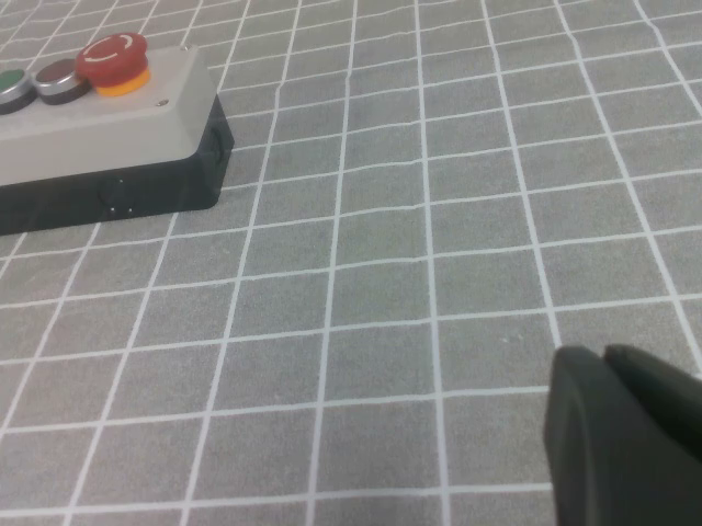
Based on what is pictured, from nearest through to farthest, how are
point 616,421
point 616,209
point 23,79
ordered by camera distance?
point 616,421, point 616,209, point 23,79

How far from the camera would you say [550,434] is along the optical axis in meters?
0.116

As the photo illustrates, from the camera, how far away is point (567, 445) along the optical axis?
10.4 centimetres

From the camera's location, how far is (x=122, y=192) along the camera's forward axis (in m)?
0.374

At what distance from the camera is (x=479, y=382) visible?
0.262 metres

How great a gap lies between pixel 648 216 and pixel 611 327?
69 mm

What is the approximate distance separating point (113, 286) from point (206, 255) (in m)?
0.051

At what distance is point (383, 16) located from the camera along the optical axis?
503 millimetres

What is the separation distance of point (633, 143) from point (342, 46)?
0.746 ft

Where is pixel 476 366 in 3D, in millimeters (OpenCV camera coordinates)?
(54, 39, 268)

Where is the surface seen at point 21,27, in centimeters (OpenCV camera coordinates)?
(-31.5, -23.9, 65.6)

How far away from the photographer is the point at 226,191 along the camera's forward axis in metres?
0.389

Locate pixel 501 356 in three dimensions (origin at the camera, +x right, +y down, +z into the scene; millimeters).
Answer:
(64, 35, 268)

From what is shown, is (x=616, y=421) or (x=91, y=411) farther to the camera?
(x=91, y=411)

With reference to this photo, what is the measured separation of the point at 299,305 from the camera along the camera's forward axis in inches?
12.28

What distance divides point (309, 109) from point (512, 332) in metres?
0.226

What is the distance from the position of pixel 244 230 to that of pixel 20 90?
142 millimetres

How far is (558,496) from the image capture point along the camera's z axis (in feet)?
0.354

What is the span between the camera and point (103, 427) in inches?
11.25

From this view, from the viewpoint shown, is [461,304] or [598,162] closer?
[461,304]

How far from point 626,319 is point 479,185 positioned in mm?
108

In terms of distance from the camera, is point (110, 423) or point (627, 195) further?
point (627, 195)

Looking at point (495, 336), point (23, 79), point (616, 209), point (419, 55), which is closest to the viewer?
point (495, 336)
